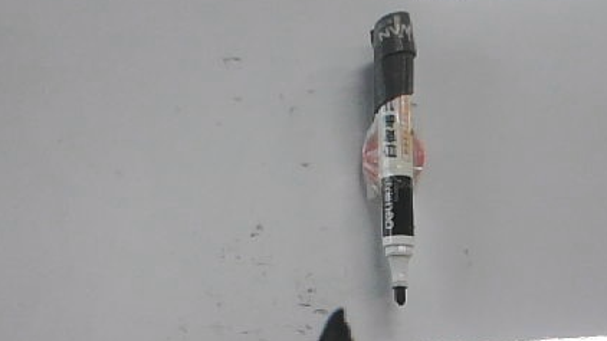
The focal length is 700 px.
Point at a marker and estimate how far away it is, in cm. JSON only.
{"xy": [391, 36], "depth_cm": 33.7}
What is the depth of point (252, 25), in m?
0.38
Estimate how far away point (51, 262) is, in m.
0.36
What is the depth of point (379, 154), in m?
0.34
